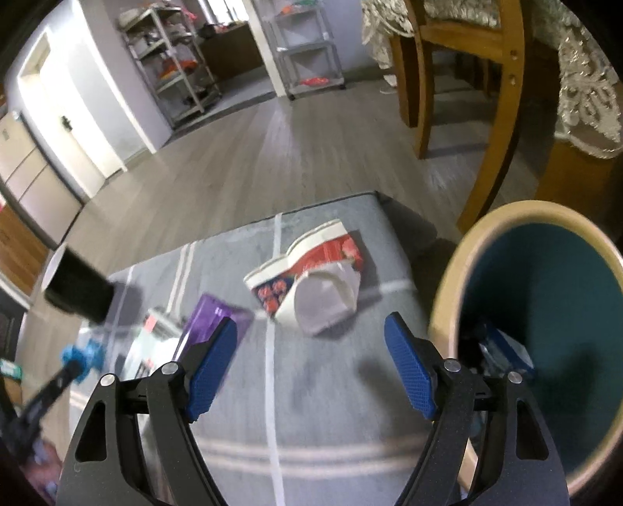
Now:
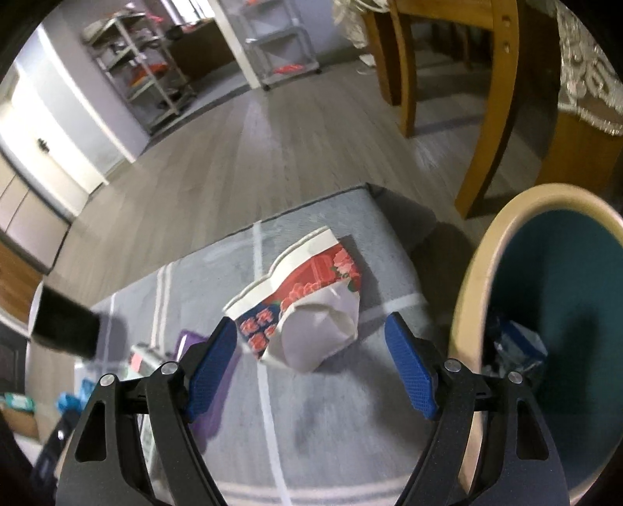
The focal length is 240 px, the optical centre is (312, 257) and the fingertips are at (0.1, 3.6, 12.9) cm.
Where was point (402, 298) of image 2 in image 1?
[395, 282]
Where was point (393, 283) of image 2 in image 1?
[389, 270]
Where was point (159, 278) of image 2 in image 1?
[182, 254]
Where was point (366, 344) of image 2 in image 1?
[363, 317]
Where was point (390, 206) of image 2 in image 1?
[395, 214]
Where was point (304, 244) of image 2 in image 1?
[319, 232]
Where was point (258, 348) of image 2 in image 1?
[271, 308]
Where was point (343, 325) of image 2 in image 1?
[345, 297]
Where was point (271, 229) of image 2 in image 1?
[291, 220]
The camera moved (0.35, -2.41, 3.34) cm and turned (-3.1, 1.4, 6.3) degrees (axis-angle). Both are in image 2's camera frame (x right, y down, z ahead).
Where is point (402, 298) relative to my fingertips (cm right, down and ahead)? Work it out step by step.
Match in image 1: (395, 282)
Lens distortion: small
With the camera's turn undone = (395, 282) rotated by (3.1, -1.4, -6.3) degrees = (390, 260)
Parallax in y = 260 - 298 = -38 px
Pixels from centre = 260 - 257 = 3 px
Depth = (focal length * move down - pixels from centre * move ahead) / parallax = (240 * (-2.41) - 3 * 3.34) / (-38) = (-578.4 - 10.02) / (-38) = -588.42 / (-38) = 15.5 cm
Right of the camera ~ 6.1 cm
Down from the camera ~ 2.8 cm
From the fingertips = (right, down, depth) - fingertips = (6.1, 2.8, 15.5) - (0.1, 3.6, 12.9) = (6.0, -0.8, 2.6) cm
Is that point where the fingertips would close? no
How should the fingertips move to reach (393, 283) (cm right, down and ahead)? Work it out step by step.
Match in image 1: (389, 270)
Lens distortion: small
With the camera's turn undone = (389, 270) rotated by (3.1, -1.4, -6.3) degrees = (383, 249)
Parallax in y = 249 - 283 = -34 px
Pixels from centre = 249 - 257 = -8 px
Depth = (focal length * move down - pixels from centre * move ahead) / parallax = (240 * (-2.41) - (-8) * 3.34) / (-34) = (-578.4 - (-26.72)) / (-34) = -551.68 / (-34) = 16.2 cm
Right of the camera ~ 5.7 cm
Down from the camera ~ 1.8 cm
From the fingertips = (right, down, depth) - fingertips = (5.7, 1.8, 16.2) - (0.1, 3.6, 12.9) = (5.6, -1.8, 3.3) cm
Is that point where the fingertips would close? no
